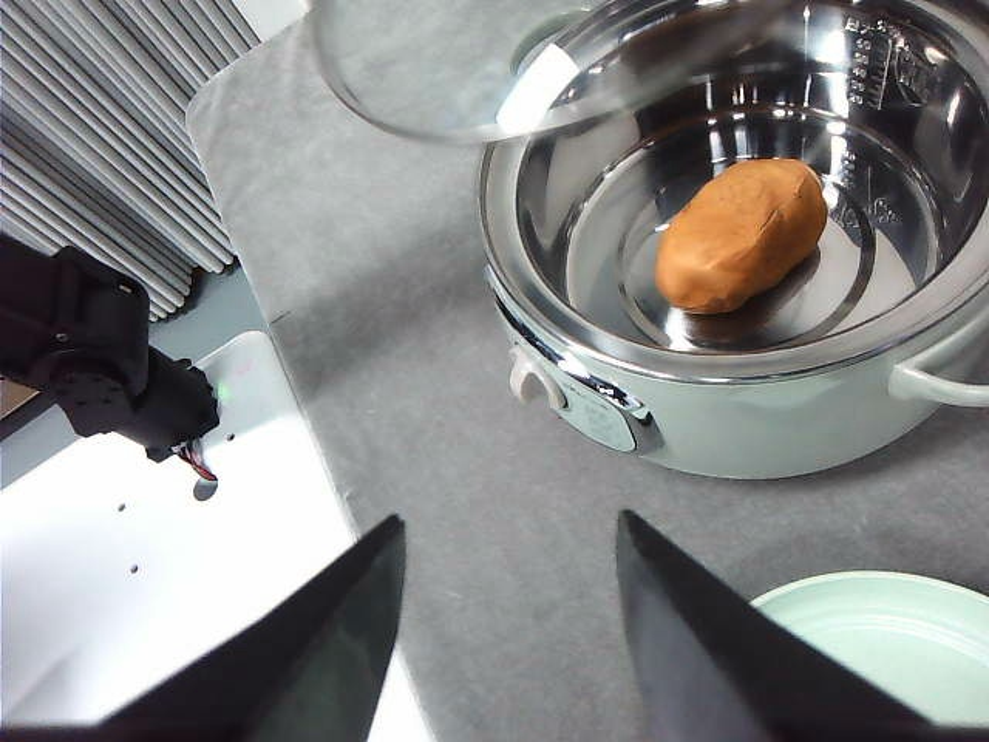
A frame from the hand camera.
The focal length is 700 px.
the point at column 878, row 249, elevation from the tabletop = 4.0 cm.
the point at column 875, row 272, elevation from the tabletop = 3.8 cm.
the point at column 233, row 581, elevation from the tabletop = 0.0 cm.
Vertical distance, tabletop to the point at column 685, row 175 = 3.9 cm.
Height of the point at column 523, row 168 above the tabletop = 11.5 cm.
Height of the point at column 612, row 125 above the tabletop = 7.8 cm.
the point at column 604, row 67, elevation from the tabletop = 11.4 cm.
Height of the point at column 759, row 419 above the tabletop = 10.3 cm.
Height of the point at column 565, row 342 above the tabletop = 13.0 cm.
